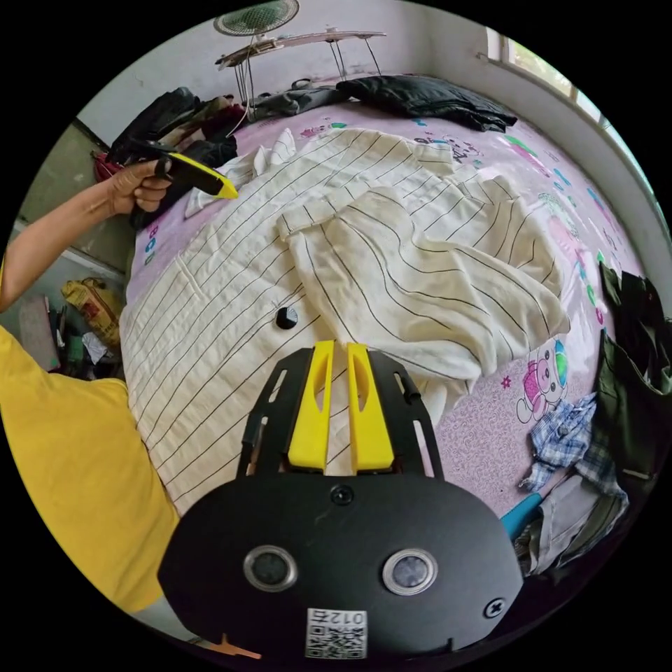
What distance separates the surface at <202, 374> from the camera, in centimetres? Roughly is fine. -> 18 cm
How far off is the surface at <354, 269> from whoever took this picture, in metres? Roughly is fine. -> 0.16 m
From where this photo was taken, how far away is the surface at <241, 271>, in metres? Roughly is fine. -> 0.21 m
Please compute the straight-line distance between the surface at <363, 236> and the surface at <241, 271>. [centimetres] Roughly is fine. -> 15 cm
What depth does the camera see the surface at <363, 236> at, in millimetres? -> 163 mm
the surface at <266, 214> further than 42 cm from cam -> no
